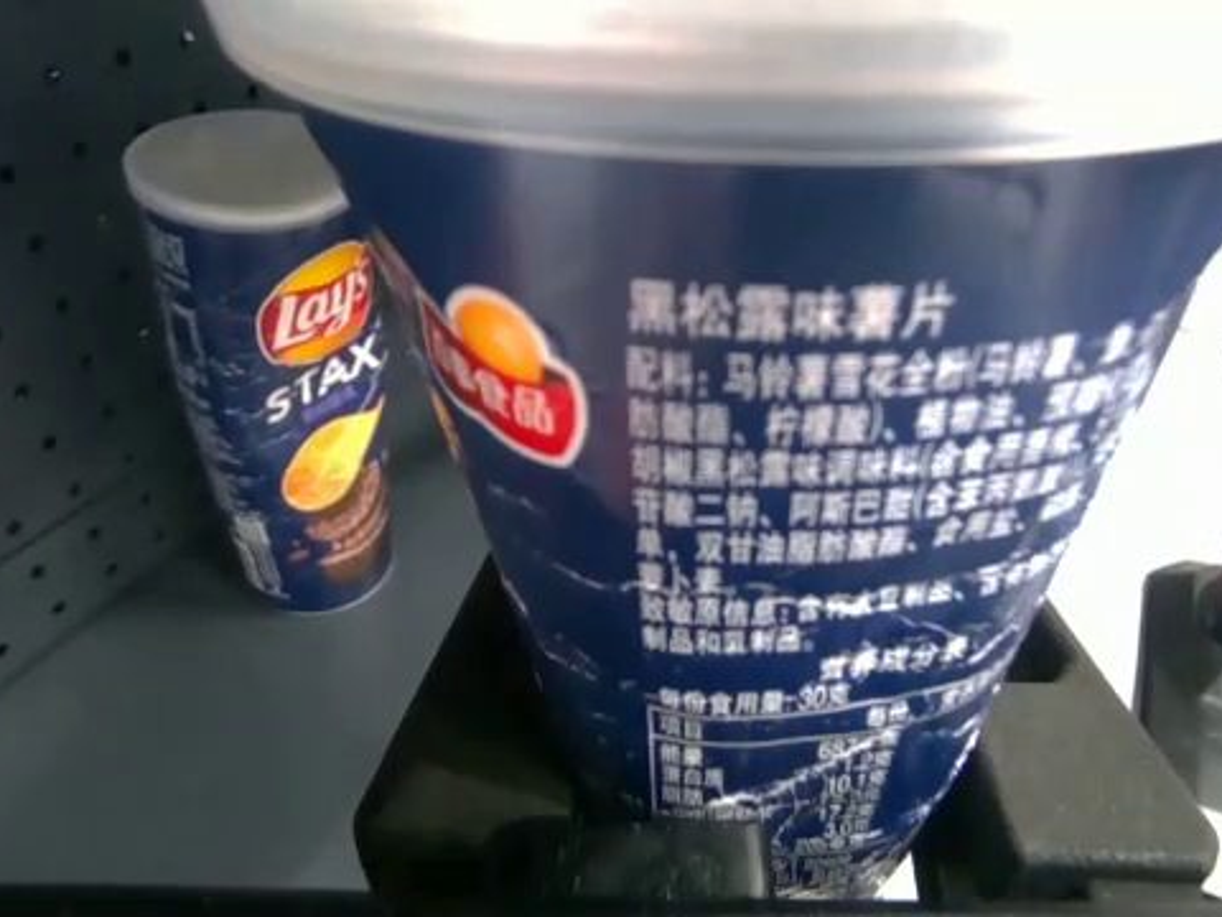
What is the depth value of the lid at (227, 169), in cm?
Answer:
approximately 26.0 cm
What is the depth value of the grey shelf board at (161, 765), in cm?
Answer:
approximately 31.8 cm
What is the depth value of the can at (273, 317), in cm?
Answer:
approximately 27.5 cm
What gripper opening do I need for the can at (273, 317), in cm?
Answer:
approximately 7.4 cm
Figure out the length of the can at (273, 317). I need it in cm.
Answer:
approximately 20.6 cm
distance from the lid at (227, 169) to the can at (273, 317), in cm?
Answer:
approximately 4.7 cm
